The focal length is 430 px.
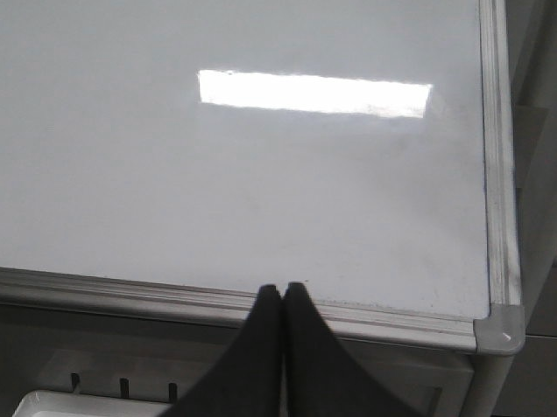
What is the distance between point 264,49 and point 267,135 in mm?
69

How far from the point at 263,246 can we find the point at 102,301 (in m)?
0.10

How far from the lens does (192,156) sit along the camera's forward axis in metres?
0.29

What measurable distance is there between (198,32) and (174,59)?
2.8 cm

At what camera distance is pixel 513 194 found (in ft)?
0.93

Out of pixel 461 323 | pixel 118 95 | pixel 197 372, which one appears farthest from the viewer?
pixel 197 372

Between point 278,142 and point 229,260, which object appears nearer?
point 229,260

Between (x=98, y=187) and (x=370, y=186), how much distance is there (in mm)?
183

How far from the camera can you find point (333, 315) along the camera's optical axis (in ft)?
0.87

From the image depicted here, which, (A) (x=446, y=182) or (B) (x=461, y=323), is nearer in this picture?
(B) (x=461, y=323)

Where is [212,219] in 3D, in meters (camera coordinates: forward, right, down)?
(0.284, -0.044, 0.008)

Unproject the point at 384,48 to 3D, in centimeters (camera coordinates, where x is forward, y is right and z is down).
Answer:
(32.0, 7.9, -12.0)

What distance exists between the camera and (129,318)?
0.27 meters

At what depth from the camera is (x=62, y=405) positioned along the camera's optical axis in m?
0.37

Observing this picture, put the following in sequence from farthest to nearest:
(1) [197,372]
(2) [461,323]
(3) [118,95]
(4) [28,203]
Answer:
(1) [197,372] > (3) [118,95] > (4) [28,203] > (2) [461,323]

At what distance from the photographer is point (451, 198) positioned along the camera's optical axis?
291mm

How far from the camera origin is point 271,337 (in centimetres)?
8.6

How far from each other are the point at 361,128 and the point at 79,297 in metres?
0.21

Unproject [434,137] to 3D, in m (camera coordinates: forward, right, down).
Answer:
(0.303, 0.111, -0.050)

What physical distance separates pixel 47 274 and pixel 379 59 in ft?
0.89

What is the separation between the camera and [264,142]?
299 mm

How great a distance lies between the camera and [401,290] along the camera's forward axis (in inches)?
10.73

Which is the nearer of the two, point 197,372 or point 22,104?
point 22,104
